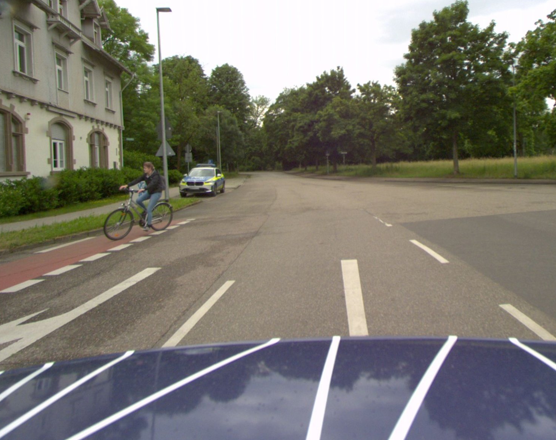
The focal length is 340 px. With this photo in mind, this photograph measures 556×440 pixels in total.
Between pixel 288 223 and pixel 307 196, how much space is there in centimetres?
747

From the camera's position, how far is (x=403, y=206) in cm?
1118

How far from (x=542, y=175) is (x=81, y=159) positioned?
92.0 ft

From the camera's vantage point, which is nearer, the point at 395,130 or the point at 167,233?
the point at 167,233

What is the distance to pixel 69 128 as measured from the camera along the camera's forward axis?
2027 cm

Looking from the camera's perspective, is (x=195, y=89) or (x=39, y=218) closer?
(x=39, y=218)

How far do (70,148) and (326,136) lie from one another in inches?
828

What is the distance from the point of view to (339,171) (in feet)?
147

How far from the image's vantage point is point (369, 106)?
29.5 meters

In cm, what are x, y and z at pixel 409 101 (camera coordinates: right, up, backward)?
(871, 764, -2064)

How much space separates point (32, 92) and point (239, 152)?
159ft

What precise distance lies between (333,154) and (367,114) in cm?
1398

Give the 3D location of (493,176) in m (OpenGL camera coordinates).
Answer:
(14.75, 2.78, -21.20)

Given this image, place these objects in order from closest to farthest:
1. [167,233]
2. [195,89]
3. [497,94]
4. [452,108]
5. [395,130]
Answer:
[167,233] < [497,94] < [452,108] < [395,130] < [195,89]

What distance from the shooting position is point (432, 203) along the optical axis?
37.8 feet

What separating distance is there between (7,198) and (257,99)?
6565 cm

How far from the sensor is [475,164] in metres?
27.3

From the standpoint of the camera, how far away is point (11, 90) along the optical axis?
50.8ft

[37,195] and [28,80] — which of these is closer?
[37,195]

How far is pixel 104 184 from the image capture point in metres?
18.6

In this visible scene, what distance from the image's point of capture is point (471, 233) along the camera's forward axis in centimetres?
684

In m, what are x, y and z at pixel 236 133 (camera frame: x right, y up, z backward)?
(-5.86, 13.24, -53.08)

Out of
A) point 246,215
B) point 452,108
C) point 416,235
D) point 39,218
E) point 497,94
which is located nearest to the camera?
point 416,235
